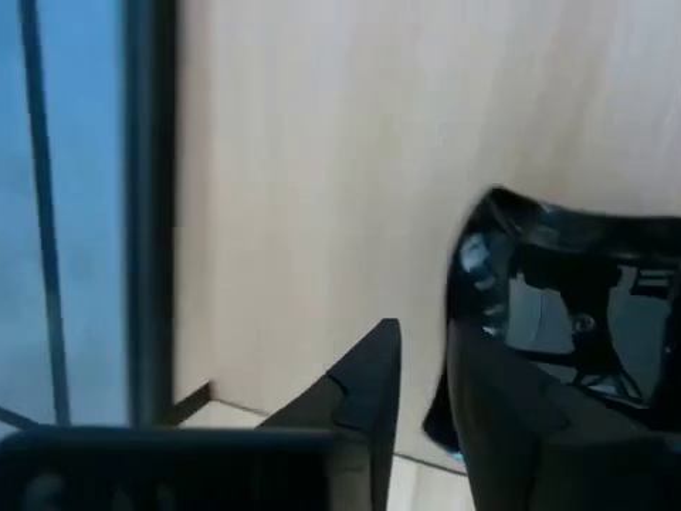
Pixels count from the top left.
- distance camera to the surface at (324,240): 0.202 meters
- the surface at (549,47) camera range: 0.149 meters
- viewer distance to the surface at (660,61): 0.138 meters
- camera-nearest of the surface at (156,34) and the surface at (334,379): the surface at (334,379)
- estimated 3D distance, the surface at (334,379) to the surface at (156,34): 0.203 meters
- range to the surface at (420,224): 0.182 meters
